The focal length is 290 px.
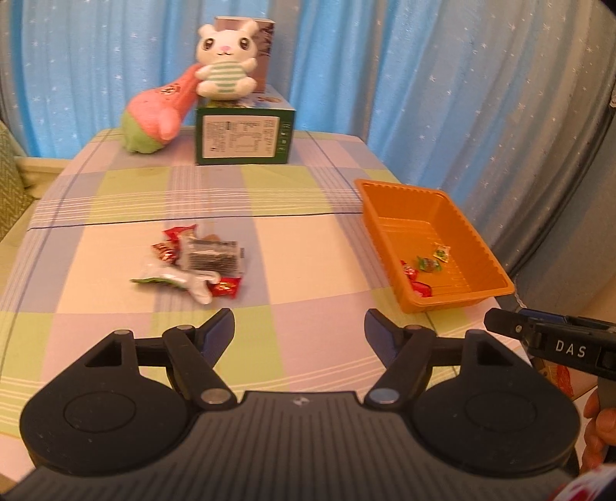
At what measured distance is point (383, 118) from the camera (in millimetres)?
887

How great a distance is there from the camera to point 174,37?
2.243 ft

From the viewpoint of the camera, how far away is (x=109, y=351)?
0.075m

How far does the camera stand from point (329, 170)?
2.120ft

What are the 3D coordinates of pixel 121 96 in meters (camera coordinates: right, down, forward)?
(-0.630, -0.517, 0.772)

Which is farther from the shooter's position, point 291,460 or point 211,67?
point 211,67

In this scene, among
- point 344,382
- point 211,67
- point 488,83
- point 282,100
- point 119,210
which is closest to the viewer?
point 344,382

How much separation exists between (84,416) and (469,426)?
0.276 ft

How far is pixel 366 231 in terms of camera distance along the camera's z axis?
50.9cm

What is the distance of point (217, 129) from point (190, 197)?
0.157 metres

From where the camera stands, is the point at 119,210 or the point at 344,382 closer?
the point at 344,382

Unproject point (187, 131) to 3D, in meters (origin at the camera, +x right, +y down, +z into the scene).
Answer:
(-0.299, -0.296, 0.684)

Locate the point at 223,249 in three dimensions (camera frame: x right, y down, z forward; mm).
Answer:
(-101, 7, 372)

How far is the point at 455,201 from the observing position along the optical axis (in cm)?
109.8

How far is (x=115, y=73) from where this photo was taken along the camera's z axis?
2.342ft

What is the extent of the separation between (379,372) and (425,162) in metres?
0.843

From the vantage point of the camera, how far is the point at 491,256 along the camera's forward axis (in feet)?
1.351

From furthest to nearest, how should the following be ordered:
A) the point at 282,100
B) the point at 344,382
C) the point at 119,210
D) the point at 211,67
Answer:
the point at 282,100, the point at 211,67, the point at 119,210, the point at 344,382

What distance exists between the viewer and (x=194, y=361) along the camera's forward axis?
0.074m

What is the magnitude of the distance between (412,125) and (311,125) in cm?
35.3

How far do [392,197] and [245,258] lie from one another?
0.992ft

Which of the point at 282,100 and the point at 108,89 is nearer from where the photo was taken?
the point at 282,100

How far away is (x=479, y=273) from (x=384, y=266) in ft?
0.585
